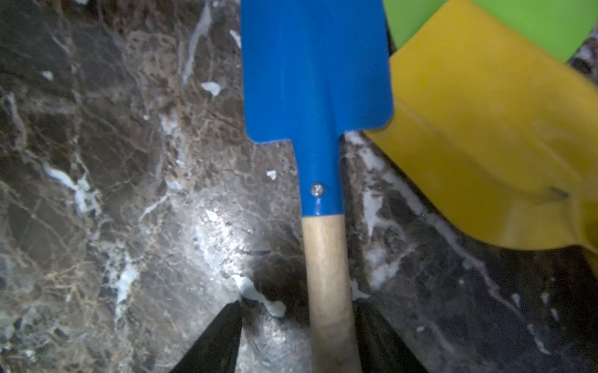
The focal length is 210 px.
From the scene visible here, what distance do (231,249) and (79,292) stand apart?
0.264 feet

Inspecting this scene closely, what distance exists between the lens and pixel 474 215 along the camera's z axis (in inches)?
3.02

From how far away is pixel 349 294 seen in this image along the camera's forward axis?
8.2 centimetres

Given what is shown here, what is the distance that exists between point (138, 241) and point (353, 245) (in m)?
0.103

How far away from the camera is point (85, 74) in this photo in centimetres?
9.6

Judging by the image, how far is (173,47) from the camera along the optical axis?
9.4 centimetres

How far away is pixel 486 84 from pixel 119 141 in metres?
0.152

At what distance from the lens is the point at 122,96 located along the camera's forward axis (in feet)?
0.316

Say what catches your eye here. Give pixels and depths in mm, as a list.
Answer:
- blue spade (315, 80): 82 mm
- yellow spade (485, 129): 72 mm
- counter (97, 161): 99 mm

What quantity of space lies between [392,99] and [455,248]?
0.070 metres

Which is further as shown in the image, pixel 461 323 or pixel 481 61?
pixel 461 323

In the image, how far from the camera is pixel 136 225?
0.101 meters

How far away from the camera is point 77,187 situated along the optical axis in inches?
3.95

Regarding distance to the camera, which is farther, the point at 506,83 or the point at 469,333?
the point at 469,333

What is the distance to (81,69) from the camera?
0.096m

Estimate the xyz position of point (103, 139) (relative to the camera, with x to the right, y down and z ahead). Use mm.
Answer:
(-90, -23, 98)

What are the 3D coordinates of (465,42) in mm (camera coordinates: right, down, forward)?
(62, -51, 77)
